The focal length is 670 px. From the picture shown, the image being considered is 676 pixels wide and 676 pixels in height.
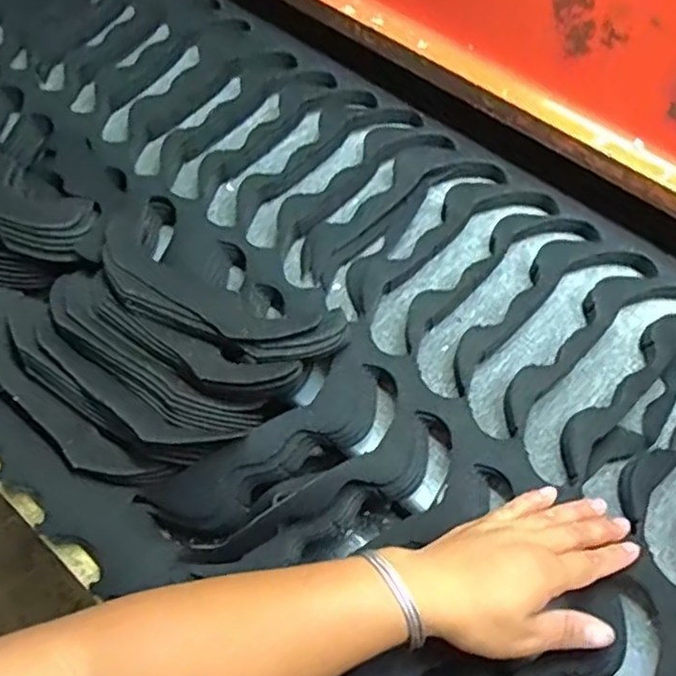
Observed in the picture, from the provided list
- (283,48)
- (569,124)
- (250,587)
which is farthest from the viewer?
(283,48)

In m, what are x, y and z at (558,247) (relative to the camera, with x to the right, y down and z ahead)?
(0.192, -0.078, 0.581)

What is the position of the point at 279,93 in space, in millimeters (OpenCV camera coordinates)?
(-61, -257, 736)

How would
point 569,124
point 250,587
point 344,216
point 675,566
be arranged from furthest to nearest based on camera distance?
1. point 344,216
2. point 569,124
3. point 675,566
4. point 250,587

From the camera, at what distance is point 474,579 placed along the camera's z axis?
1.299 feet

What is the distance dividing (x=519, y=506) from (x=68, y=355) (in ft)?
1.198

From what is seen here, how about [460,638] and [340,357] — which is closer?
[460,638]

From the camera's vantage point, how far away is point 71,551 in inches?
18.38

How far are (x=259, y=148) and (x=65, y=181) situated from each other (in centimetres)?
18.9

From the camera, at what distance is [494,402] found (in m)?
0.544

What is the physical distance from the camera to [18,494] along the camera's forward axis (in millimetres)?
491

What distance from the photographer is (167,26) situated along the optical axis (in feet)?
2.637

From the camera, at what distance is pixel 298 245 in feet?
2.100

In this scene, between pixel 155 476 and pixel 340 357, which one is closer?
pixel 155 476

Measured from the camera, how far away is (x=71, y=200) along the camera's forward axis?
0.618 metres

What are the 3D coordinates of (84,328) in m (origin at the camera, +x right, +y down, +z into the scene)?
(-0.209, -0.007, 0.563)

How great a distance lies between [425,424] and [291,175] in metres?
0.303

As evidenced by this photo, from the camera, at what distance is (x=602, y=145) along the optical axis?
56.9cm

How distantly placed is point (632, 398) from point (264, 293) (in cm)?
31.8

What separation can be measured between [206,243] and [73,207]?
0.118m

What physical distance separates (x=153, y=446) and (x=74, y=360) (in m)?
0.110

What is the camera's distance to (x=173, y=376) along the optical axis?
536 millimetres

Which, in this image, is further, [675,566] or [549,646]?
[675,566]
